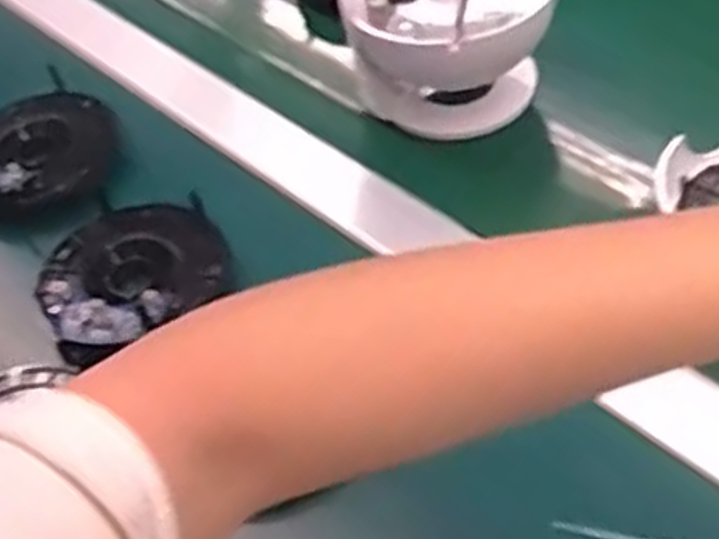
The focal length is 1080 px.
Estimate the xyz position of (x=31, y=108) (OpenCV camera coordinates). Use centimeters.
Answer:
(-20.5, -10.1, 66.2)

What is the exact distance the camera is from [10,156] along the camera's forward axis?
0.637 metres

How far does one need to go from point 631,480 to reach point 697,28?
950 millimetres

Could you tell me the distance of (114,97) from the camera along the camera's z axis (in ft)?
2.179

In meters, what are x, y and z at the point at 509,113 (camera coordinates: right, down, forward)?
(0.087, -0.092, 0.636)

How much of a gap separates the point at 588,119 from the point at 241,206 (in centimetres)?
80.4

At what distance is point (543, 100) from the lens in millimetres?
1330

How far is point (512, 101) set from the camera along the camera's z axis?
63.4cm

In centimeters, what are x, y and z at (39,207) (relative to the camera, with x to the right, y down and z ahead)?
(-18.7, -3.6, 62.2)

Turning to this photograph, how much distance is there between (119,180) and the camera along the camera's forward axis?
619 millimetres

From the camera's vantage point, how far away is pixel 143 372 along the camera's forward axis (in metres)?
0.290

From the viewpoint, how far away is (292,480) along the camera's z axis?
0.305m

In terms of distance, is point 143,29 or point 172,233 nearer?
point 172,233

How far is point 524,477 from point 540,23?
258mm

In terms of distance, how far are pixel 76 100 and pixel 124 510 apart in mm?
454

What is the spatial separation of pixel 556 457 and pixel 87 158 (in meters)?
0.332

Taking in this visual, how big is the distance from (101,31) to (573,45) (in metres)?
0.565

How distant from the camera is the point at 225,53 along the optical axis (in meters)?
1.576

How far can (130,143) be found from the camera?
0.631m
